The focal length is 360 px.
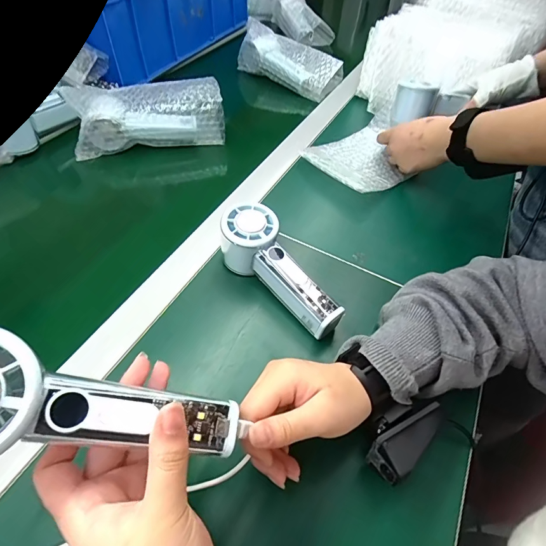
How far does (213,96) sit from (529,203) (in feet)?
1.444

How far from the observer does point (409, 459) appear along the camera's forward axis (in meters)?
0.259

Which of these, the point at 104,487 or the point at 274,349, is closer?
the point at 104,487

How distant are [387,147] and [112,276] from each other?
0.745 metres

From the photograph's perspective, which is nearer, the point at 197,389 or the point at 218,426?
the point at 218,426

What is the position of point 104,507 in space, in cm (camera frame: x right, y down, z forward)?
(-8.1, 11.2, 17.4)

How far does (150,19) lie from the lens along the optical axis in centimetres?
62.8

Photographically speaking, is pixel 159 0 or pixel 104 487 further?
pixel 159 0

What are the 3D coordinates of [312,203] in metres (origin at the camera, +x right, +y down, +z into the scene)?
(0.061, -0.109, 0.571)

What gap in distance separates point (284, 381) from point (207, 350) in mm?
117

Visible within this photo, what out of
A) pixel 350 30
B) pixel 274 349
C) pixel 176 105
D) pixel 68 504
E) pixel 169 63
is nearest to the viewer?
pixel 68 504

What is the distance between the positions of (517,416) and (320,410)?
55.4 centimetres

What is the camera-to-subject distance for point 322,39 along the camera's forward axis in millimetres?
867

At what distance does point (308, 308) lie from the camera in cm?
33.7

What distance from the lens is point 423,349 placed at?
290 millimetres

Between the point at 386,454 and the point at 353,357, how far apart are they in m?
0.070

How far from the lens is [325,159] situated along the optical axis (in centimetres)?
51.2

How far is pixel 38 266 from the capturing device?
0.875 meters

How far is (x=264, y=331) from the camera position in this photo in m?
0.356

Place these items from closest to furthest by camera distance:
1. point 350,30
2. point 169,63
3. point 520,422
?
point 520,422
point 169,63
point 350,30

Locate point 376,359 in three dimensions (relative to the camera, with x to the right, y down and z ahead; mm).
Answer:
(78, 65, 273)

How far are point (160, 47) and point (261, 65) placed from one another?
0.623 feet

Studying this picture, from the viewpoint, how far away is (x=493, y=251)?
20.56 inches
